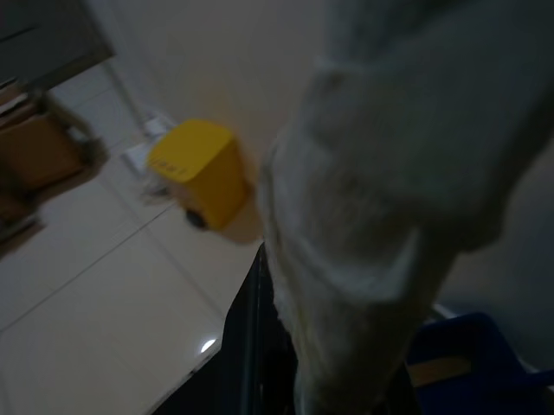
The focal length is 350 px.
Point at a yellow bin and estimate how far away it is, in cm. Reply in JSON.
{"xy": [195, 160], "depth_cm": 92.8}
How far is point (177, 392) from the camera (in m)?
0.818
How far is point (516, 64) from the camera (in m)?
0.045
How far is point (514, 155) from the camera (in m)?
0.046
